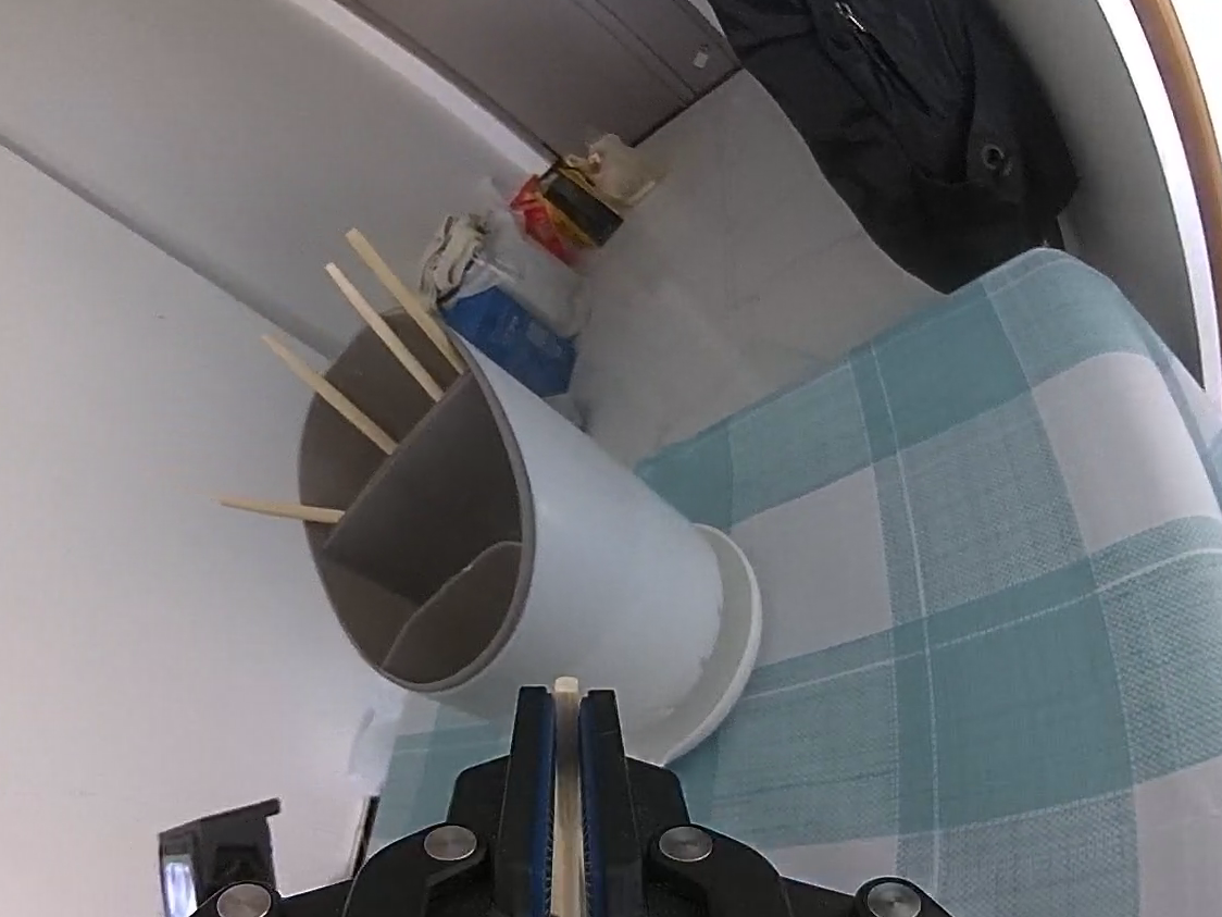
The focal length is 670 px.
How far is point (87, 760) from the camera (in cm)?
80.0
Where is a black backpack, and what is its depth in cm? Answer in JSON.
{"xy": [926, 120], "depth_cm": 29.3}
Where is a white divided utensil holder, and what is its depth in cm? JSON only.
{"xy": [497, 557], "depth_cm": 20.6}
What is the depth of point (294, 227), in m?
1.461
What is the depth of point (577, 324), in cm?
165.0
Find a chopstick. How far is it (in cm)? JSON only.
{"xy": [352, 414], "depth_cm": 25.3}
